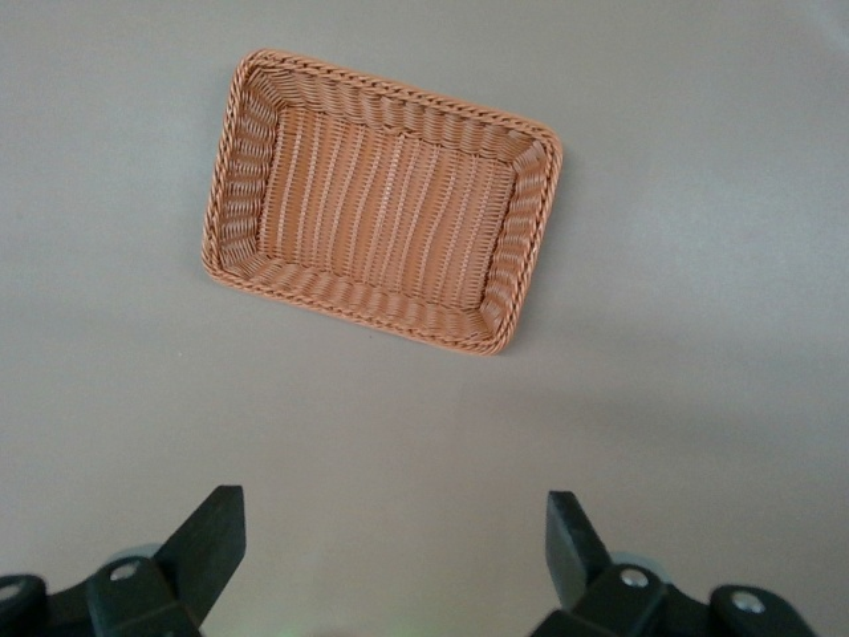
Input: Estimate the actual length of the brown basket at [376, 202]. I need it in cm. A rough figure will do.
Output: I'd guess 34 cm.
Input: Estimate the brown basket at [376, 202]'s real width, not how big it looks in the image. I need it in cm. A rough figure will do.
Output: Approximately 24 cm.
